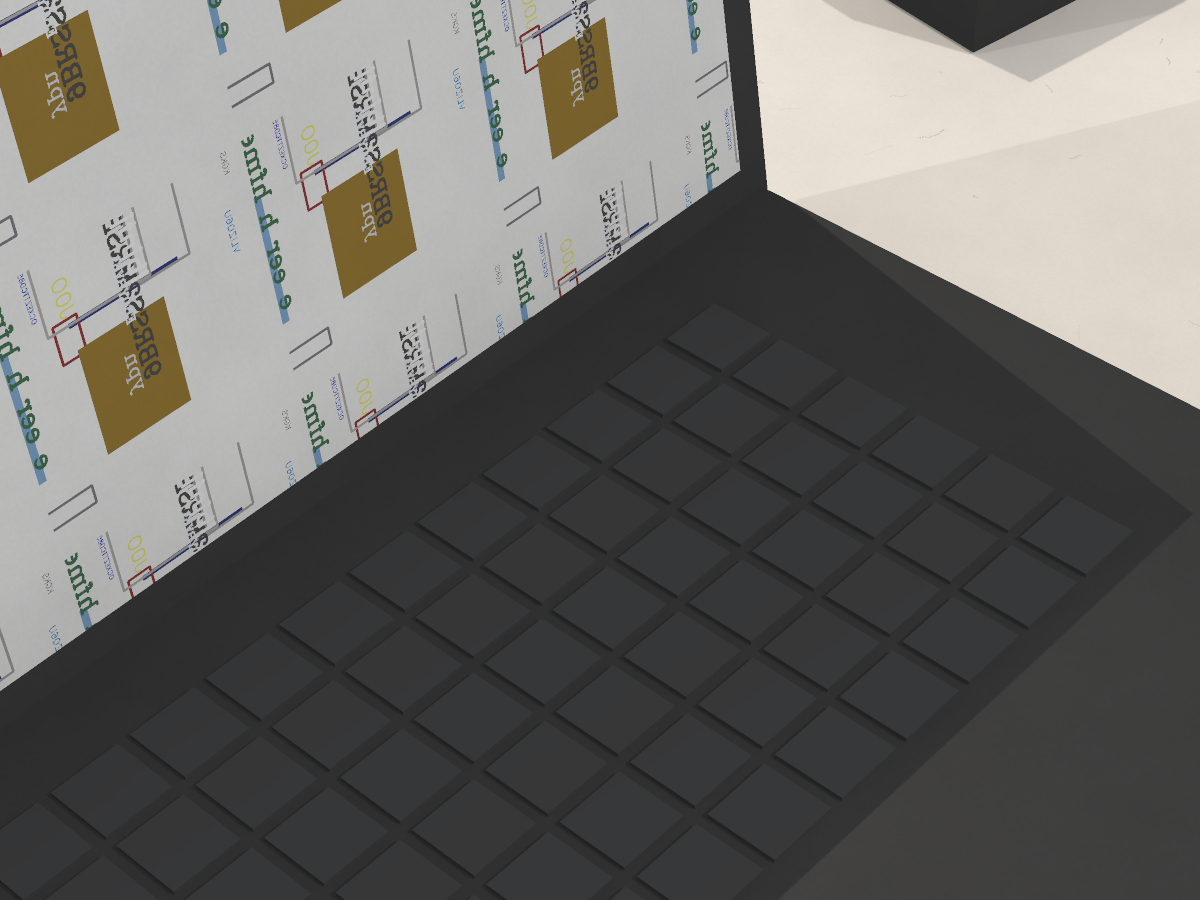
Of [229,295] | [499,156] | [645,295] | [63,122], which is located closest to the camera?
[63,122]

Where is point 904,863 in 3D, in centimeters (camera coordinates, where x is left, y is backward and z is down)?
(-5.4, -48.4, 7.4)

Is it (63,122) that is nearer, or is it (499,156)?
(63,122)

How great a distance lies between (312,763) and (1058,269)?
0.222 meters

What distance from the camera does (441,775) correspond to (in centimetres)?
50.2

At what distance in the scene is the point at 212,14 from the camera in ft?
1.609

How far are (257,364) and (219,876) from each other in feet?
0.339

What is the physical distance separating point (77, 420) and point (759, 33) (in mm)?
263

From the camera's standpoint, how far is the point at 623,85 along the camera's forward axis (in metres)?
0.582

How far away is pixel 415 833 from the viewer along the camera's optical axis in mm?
493

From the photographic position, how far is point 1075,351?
586mm

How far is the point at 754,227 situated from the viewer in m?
0.622

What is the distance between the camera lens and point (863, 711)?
510 millimetres

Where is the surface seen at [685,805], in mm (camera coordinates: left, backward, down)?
(-16, -496, 65)

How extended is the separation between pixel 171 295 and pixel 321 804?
0.324ft

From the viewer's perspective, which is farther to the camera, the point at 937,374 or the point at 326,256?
the point at 937,374

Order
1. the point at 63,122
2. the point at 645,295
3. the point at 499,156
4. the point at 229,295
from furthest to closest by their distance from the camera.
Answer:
the point at 645,295 > the point at 499,156 > the point at 229,295 > the point at 63,122

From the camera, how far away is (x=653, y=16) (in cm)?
58.1

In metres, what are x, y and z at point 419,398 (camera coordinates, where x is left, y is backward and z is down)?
(0.038, -0.571, -0.011)

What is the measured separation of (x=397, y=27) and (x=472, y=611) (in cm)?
11.5

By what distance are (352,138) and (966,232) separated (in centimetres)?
17.3

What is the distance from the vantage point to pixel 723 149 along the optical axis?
61.6 cm

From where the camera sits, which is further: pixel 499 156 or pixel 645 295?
pixel 645 295
